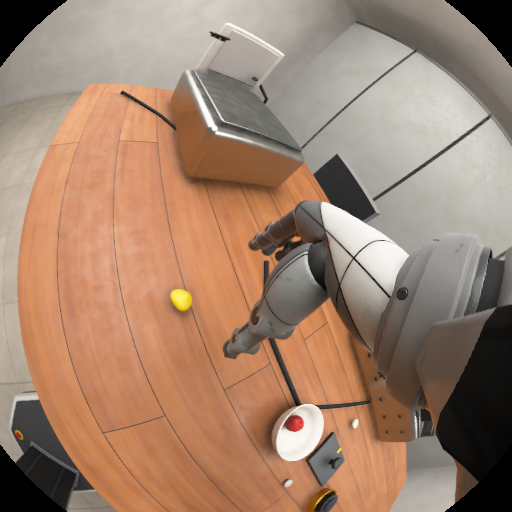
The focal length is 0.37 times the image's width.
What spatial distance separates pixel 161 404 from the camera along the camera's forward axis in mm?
236

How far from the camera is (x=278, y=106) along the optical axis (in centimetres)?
204.6

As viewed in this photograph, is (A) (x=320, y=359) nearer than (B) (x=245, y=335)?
No

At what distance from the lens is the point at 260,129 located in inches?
17.80

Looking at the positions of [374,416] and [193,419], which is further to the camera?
[374,416]

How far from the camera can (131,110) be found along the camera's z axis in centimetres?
46.4

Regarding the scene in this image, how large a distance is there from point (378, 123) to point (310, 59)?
6.952 ft

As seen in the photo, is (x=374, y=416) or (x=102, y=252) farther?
(x=374, y=416)

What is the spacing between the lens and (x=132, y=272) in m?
0.313

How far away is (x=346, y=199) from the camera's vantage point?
111.6 cm

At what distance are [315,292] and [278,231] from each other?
0.088 metres

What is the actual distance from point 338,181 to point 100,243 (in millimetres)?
1293

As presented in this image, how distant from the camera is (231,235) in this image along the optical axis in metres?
0.492

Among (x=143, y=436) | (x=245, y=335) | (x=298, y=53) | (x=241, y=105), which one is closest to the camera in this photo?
(x=245, y=335)

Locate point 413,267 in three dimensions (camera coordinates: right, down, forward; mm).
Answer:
(47, 3, 43)

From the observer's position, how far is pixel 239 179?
0.567 meters

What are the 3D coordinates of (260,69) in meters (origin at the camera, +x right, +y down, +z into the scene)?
(0.019, -0.790, 0.537)

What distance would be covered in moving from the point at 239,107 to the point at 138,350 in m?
0.669

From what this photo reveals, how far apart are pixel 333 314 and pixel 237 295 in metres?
0.370

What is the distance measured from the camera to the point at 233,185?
584 mm

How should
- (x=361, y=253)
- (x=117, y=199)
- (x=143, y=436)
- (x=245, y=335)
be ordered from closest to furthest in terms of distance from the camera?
(x=361, y=253)
(x=245, y=335)
(x=143, y=436)
(x=117, y=199)

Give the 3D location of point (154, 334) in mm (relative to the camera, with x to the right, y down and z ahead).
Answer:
(-182, 141, 291)

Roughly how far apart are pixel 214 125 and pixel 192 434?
2.123 ft
